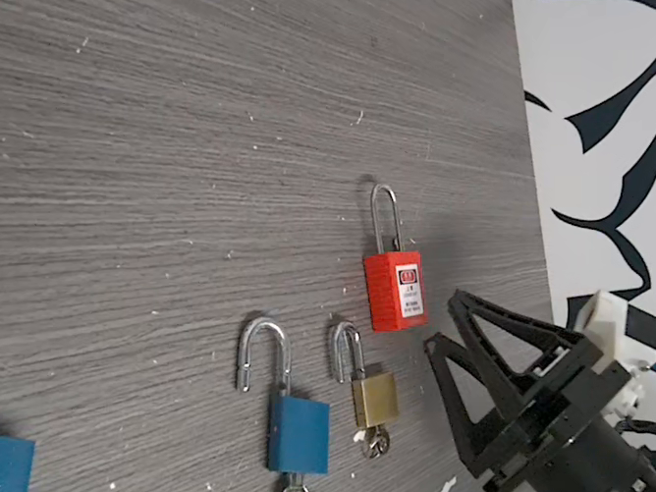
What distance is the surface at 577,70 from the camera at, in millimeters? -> 750 mm
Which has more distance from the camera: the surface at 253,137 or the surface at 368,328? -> The surface at 368,328
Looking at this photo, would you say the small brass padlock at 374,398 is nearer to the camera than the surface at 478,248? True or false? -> True
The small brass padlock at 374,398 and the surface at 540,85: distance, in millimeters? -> 504 mm
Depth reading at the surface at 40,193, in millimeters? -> 249 mm
